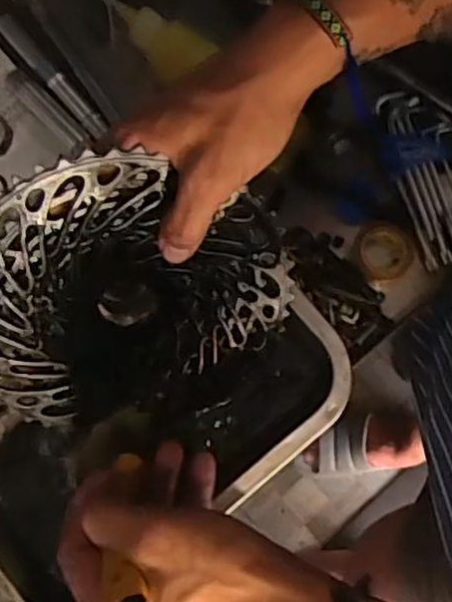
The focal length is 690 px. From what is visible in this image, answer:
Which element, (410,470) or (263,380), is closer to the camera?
(263,380)

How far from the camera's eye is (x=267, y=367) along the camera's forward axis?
467 millimetres

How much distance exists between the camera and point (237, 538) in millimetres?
329

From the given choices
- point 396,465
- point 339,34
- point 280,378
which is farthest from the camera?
point 396,465

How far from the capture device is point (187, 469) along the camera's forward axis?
402 mm

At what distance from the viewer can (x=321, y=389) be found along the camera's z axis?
1.508 ft

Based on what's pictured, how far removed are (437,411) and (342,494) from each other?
32.66 inches

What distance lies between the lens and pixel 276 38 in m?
0.319

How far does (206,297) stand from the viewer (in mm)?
419

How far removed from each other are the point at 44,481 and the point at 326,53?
1.053 feet

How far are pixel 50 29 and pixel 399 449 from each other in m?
0.965

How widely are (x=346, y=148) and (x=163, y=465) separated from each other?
0.257 metres

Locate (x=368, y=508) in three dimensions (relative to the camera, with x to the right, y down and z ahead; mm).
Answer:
(278, 405, 1315)

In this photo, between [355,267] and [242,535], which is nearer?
[242,535]

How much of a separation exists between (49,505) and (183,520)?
0.157m

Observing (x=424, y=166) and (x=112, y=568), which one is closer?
(x=112, y=568)

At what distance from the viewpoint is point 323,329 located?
0.432m

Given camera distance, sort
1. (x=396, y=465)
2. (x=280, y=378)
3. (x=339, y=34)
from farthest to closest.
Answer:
1. (x=396, y=465)
2. (x=280, y=378)
3. (x=339, y=34)

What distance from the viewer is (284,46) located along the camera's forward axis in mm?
317

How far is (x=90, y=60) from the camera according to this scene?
0.511m

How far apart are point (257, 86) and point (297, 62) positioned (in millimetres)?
22

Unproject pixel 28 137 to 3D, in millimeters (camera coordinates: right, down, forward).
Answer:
(-141, -118, 502)

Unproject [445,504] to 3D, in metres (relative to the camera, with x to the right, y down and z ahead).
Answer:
(0.175, 0.163, 0.536)
